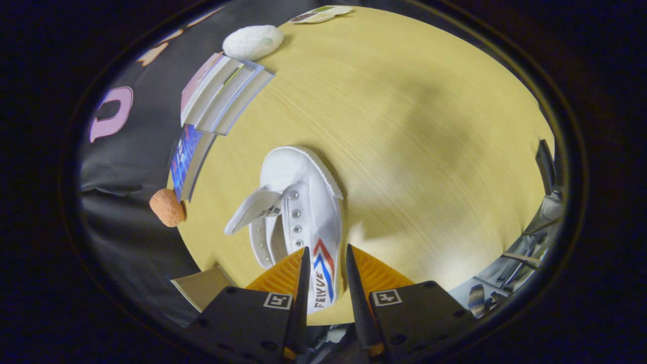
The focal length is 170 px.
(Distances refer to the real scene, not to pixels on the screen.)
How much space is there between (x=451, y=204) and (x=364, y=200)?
4.13 inches

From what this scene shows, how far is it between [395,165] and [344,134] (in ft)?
0.247

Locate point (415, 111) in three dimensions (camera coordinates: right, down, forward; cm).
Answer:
(10.4, -10.4, 15.5)

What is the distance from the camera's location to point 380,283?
0.082 m

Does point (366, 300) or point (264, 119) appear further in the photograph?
point (264, 119)

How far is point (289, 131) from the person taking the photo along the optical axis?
22.9 centimetres

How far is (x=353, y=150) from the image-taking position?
0.629 ft

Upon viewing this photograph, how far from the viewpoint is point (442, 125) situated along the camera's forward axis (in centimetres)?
14.4

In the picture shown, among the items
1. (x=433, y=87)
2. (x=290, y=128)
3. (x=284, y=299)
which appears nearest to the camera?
(x=284, y=299)

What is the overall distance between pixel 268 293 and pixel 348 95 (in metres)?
0.247

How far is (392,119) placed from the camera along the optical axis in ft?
0.554

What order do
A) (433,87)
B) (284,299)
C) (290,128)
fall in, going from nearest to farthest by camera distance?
(284,299), (433,87), (290,128)

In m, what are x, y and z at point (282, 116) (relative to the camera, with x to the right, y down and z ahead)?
(-0.072, -0.132, 0.234)

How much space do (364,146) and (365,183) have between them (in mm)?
50

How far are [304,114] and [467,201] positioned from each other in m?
0.253

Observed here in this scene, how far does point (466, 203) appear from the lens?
13.9 centimetres

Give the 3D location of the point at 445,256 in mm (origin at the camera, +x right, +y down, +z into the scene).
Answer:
(147, 97, 152)

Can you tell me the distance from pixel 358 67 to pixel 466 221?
0.276m

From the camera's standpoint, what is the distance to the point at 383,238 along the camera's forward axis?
0.602 ft

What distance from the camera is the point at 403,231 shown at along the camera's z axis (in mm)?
173

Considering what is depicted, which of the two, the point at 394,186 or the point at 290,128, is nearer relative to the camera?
the point at 394,186

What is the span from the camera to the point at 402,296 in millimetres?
61

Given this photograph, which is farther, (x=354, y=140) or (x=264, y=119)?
(x=264, y=119)
